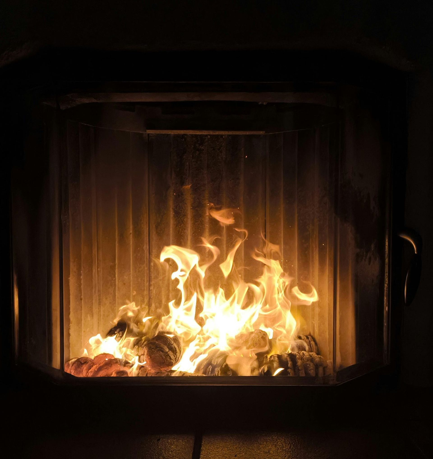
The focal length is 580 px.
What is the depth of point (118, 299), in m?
0.906
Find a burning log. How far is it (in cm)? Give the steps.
Position in the image: (97, 366)
Edge pixels: (65, 366), (131, 366)
Size in the image = 131 - 65 = 66 px
True size: about 9.4 cm
Depth = focal length * true size / size in the image = 580 * 9.4 / 66 = 82.6 cm
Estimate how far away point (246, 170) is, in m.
0.910
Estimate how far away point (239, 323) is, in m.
0.905
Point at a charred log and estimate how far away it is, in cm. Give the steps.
Position in the image: (294, 364)
Edge pixels: (261, 365), (327, 363)
Size in the image = sqrt((327 - 261)^2 + (365 - 363)^2) = 66 px
True size: about 9.3 cm
Depth = focal length * true size / size in the image = 580 * 9.3 / 66 = 81.7 cm
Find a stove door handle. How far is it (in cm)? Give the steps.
Position in the image: (413, 265)
Edge pixels: (408, 305), (413, 230)
Size in the image = sqrt((413 - 408)^2 + (305 - 230)^2) = 75 px
True size: about 10.3 cm
Depth = focal length * true size / size in the image = 580 * 10.3 / 75 = 79.7 cm
